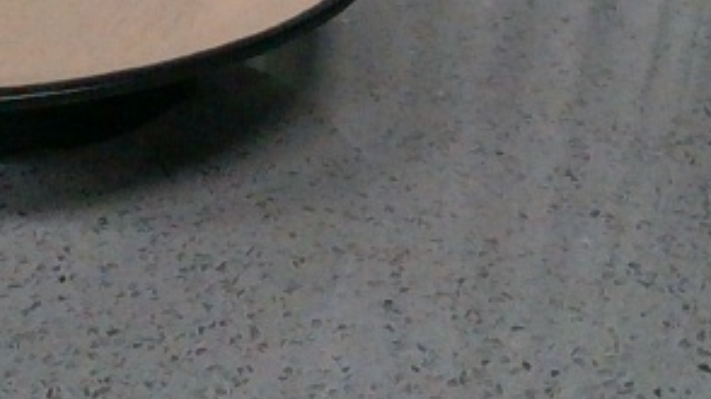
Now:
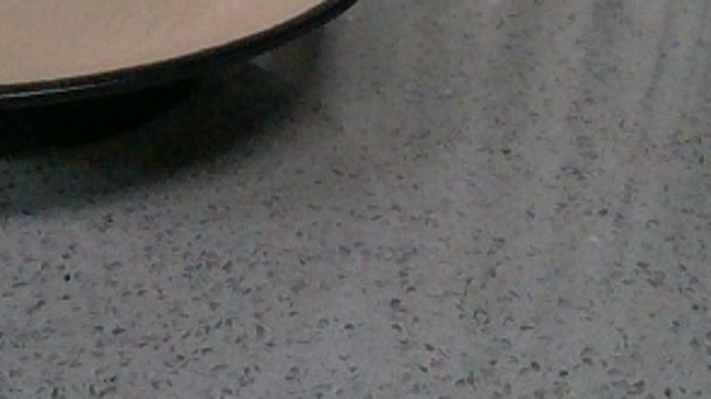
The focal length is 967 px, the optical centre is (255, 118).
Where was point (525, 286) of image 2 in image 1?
[517, 287]
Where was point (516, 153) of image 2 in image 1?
[509, 155]
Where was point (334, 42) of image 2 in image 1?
[329, 44]
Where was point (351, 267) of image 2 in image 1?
[345, 268]
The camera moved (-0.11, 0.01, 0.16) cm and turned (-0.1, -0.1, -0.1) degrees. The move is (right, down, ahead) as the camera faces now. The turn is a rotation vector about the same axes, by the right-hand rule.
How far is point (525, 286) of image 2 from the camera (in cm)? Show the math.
In image 1: (517, 287)
Lens distortion: small
With the camera's turn undone = (517, 287) rotated by (0.1, 0.1, 0.1) degrees = (518, 286)
Parallax in x = 518 − 525 = -7 px, too small to triangulate
Depth by eye ≈ 21.9 cm
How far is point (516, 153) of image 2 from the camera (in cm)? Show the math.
In image 1: (509, 155)
Lens distortion: small
With the camera's turn undone = (509, 155) rotated by (0.1, 0.1, 0.1) degrees = (511, 154)
Parallax in x = 511 − 516 = -5 px, too small to triangulate
Depth by eye ≈ 26.8 cm
